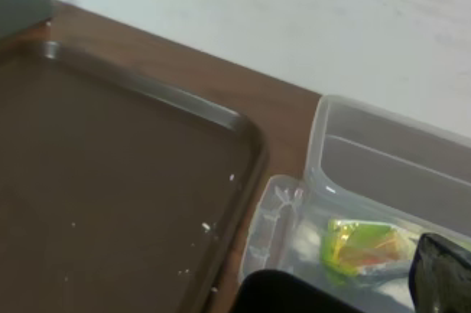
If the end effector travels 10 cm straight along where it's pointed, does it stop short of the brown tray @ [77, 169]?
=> yes
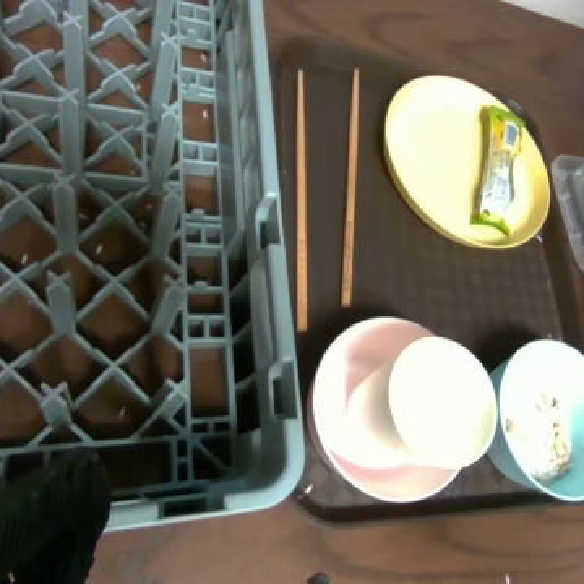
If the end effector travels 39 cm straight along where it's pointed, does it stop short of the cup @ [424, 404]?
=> no
